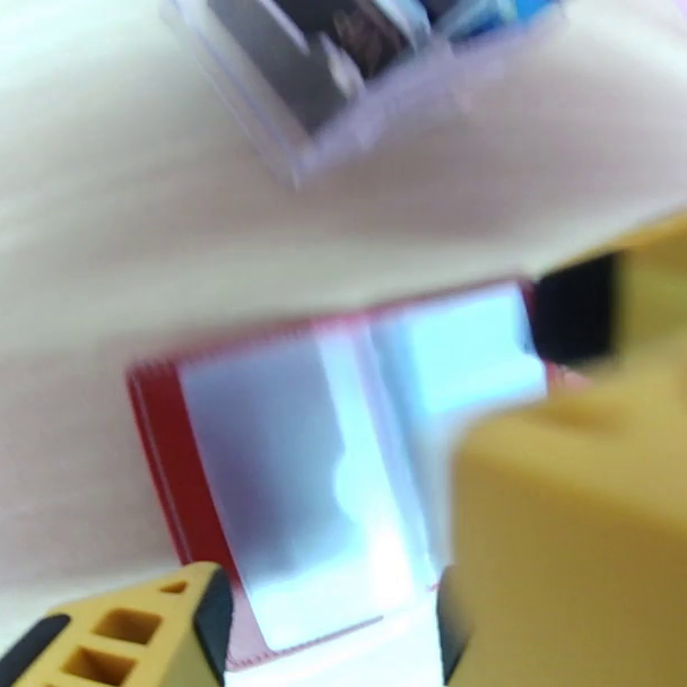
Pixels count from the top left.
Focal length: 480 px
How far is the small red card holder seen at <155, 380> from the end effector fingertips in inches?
3.2
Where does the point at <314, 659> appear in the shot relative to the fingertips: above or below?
below
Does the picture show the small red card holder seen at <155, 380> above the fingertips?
yes
